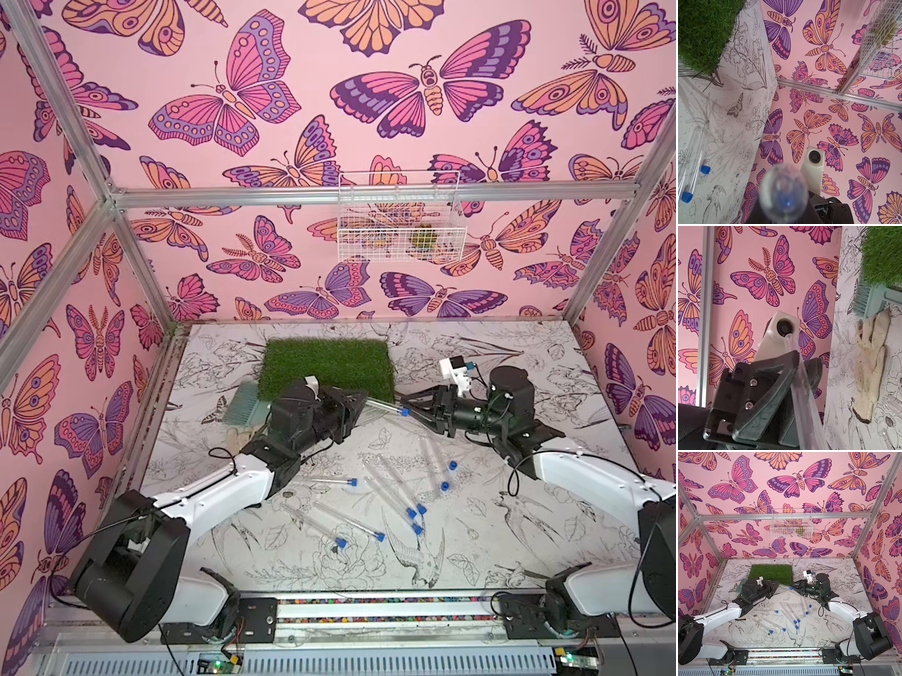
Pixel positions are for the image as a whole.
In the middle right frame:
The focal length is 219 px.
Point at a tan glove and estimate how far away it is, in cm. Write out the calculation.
Position in the image: (871, 362)
Edges: (859, 420), (875, 315)
Span in the image = √((875 - 859)² + (420 - 315)²) = 106 px
Real span ≈ 20.8 cm
Depth = focal length · real span / span in the image = 219 · 20.8 / 106 = 43.0 cm
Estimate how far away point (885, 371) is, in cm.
40.8
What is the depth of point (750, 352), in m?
0.729
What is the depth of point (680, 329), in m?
0.673
